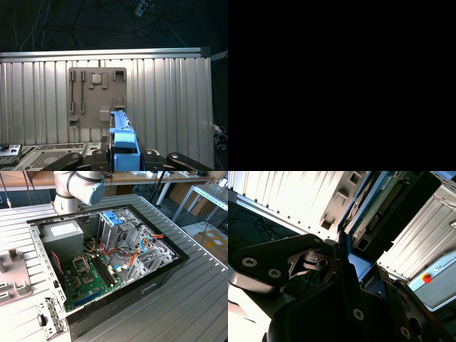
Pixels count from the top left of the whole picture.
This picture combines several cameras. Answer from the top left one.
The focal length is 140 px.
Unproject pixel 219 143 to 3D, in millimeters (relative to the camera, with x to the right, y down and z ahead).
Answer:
(1004, 534, 1328)

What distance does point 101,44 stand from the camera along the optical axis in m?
1.349

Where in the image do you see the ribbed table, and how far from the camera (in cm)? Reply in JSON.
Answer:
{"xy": [170, 99], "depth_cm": 52.0}

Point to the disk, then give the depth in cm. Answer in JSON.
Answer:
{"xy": [122, 140], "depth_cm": 10.8}

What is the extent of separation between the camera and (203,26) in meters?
1.383

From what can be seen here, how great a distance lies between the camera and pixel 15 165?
0.363 meters

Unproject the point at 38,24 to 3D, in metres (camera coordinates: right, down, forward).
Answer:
(-0.731, -0.612, 1.346)

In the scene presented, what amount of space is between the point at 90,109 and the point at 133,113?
0.510 feet

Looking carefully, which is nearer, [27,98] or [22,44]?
[27,98]

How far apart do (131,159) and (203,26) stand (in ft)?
5.529

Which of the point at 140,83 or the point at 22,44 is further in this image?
the point at 22,44

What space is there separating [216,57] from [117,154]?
1433 millimetres

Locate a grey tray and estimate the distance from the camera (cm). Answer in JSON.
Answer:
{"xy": [97, 106], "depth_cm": 50.2}

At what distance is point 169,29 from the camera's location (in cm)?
137.2

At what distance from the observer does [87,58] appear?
1.687 ft

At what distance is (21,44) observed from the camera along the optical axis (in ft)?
4.408

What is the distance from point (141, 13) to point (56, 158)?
140.0cm

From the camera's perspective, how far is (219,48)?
1.389 metres

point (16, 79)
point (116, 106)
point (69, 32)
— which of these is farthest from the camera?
point (69, 32)

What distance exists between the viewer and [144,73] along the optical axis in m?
0.521
